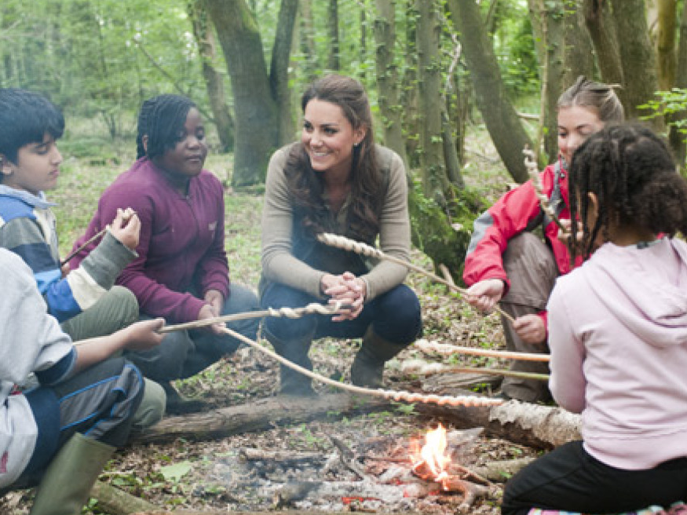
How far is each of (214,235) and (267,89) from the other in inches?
269

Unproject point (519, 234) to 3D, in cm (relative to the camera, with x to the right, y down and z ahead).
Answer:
(90, -12, 369)

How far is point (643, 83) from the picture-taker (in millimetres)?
6391

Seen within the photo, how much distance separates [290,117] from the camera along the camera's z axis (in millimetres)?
10755

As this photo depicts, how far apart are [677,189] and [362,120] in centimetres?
198

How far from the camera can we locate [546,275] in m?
3.57

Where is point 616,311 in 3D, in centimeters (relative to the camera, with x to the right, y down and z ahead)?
(76, 15, 200)

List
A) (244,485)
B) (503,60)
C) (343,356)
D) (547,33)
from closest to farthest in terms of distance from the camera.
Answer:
(244,485), (343,356), (547,33), (503,60)

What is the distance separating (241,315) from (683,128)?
6.30 meters

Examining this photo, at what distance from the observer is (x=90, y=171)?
563 inches

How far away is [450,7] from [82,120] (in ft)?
47.3

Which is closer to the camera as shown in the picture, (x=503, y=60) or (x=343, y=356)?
(x=343, y=356)

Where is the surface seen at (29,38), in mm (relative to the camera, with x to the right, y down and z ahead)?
(-7279, -5087, 16891)

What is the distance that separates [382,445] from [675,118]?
7.21 metres

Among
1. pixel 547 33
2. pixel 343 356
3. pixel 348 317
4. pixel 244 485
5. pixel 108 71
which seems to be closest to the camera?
pixel 244 485

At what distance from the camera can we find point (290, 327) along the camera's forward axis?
3.75m

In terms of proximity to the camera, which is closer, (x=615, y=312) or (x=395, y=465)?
(x=615, y=312)

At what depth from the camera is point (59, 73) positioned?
17.7 m

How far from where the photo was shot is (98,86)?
57.1ft

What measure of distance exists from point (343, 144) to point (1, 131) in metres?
1.57

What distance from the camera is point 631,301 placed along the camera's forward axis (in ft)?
6.57

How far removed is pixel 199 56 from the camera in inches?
664

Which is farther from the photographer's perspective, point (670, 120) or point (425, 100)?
point (670, 120)
